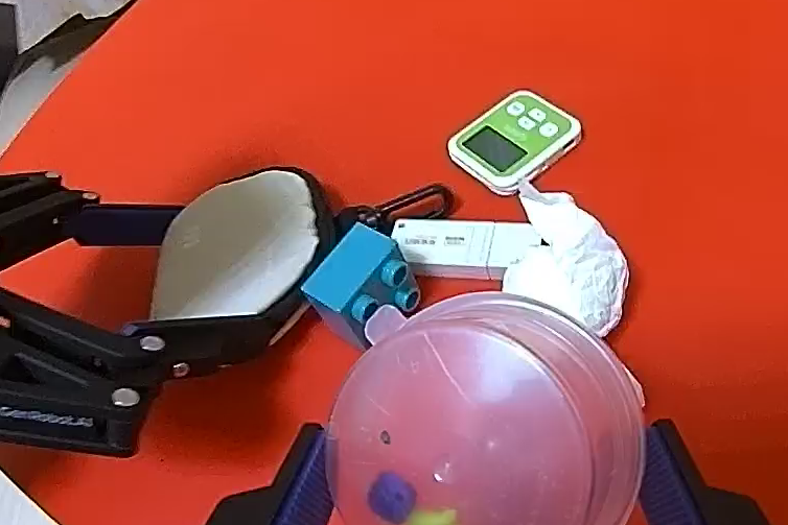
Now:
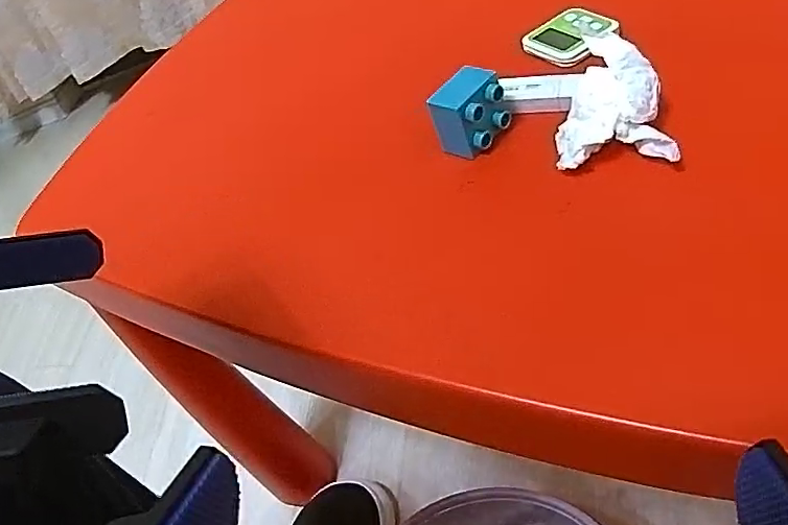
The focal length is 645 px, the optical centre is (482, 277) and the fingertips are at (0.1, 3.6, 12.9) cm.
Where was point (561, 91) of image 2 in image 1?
[493, 255]
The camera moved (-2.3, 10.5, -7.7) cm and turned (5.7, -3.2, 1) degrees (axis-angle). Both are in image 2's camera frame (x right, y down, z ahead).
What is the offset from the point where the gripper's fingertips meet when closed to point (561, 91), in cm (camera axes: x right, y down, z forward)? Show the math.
Match in image 1: (493, 255)
Lens distortion: small
With the camera's turn undone = (493, 255) rotated by (-5.7, 3.2, -1) degrees = (529, 319)
Parallax in y = 319 − 91 = 228 px
Pixels from centre = 319 − 277 = 42 px
Depth = (focal length × move down − pixels from centre × move ahead) / parallax = (645 × 10.5 − 42 × (-7.7)) / 228 = (6772.5 − (-323.4)) / 228 = 7095.9 / 228 = 31.1 cm
Right of the camera ≈ 3.9 cm
Down from the camera ≈ -9.3 cm
Offset = (right, down, depth) − fingertips = (3.9, -9.3, 31.1) − (0.1, 3.6, 12.9) = (3.8, -12.9, 18.2) cm
Would closing now pinch that exact spot? no
